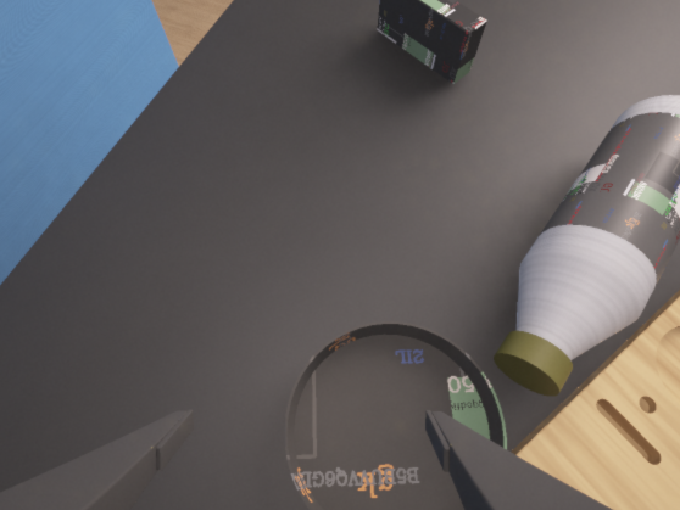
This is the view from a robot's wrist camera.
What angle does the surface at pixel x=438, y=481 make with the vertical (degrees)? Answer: 90
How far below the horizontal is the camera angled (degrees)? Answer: 64
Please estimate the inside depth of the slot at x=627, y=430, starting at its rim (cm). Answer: 1
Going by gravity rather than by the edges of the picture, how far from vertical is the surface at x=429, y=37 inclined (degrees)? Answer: 0
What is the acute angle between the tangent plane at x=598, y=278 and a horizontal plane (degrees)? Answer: 24
